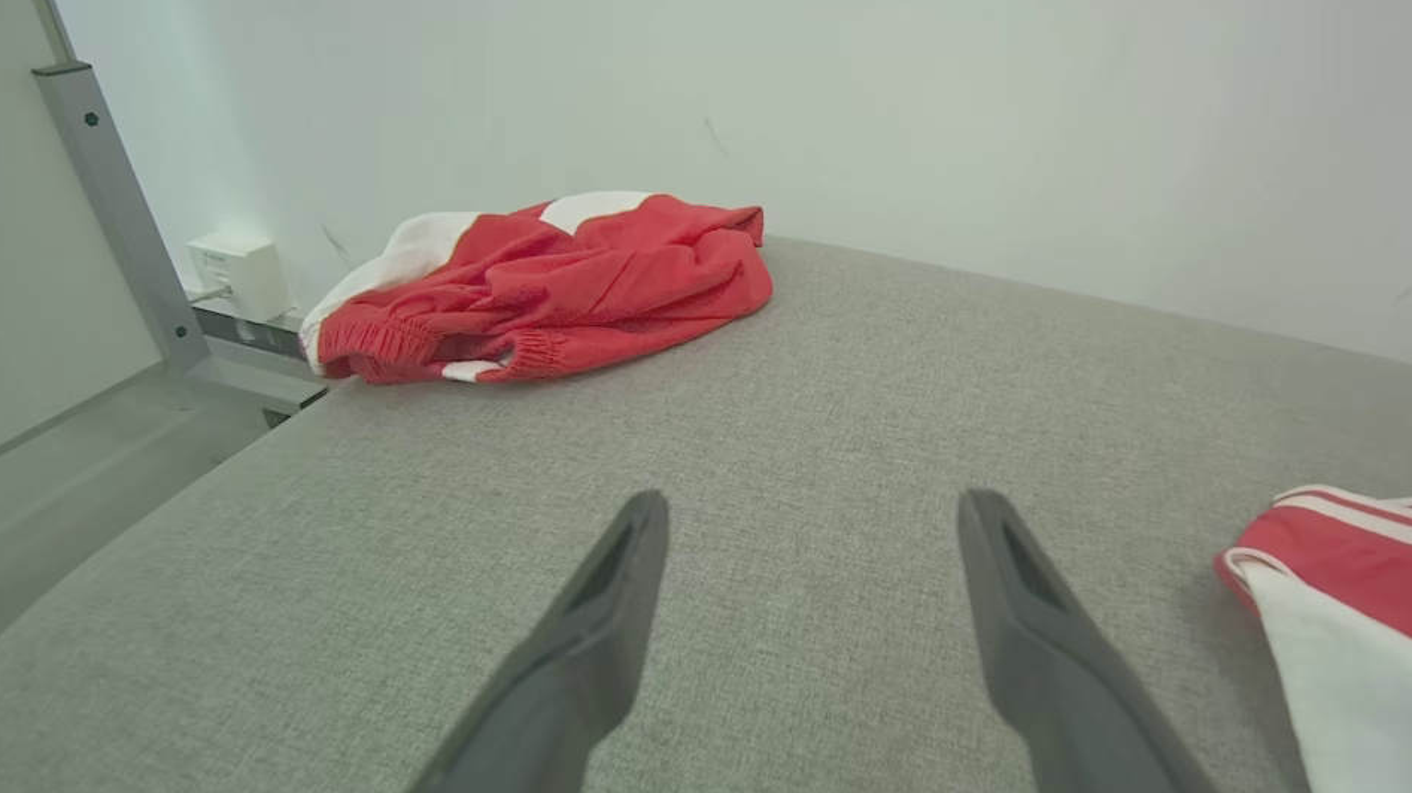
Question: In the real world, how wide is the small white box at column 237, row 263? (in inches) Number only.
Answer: 3.5

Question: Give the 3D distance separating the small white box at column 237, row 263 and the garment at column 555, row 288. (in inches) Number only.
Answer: 28.9

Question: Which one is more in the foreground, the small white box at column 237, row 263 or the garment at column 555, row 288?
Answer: garment

